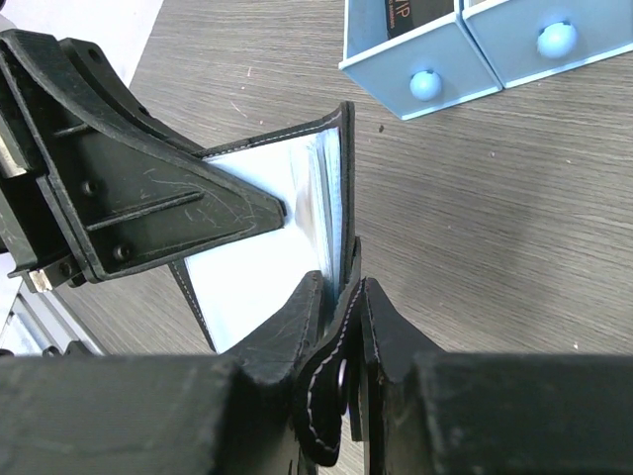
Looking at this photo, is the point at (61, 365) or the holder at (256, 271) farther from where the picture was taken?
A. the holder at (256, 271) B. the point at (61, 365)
A
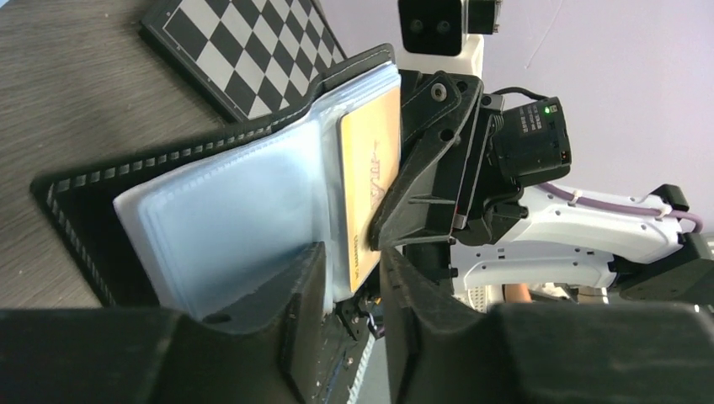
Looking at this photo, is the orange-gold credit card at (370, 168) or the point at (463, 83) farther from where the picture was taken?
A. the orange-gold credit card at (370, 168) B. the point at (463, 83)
B
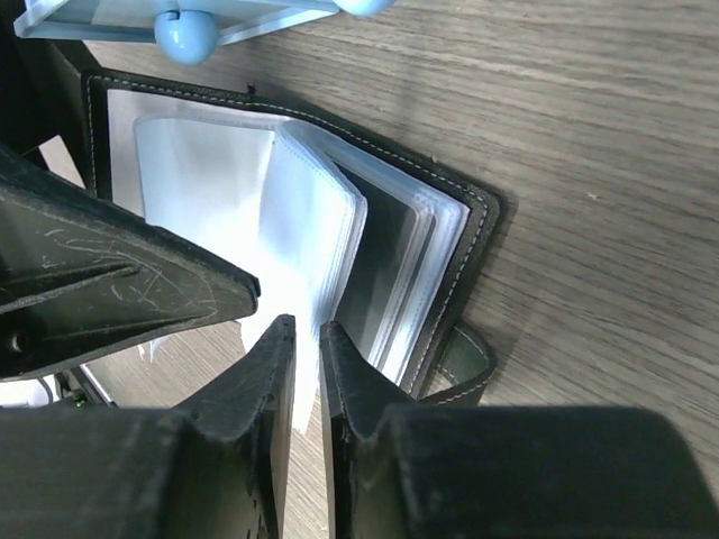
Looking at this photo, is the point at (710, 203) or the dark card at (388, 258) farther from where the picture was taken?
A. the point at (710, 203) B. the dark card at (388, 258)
B
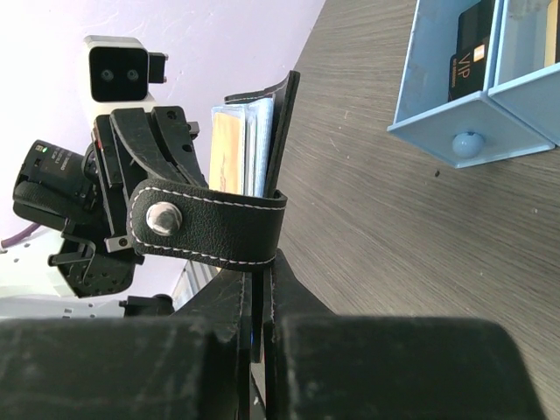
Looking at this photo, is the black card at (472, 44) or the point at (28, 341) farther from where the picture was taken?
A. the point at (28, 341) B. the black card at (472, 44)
B
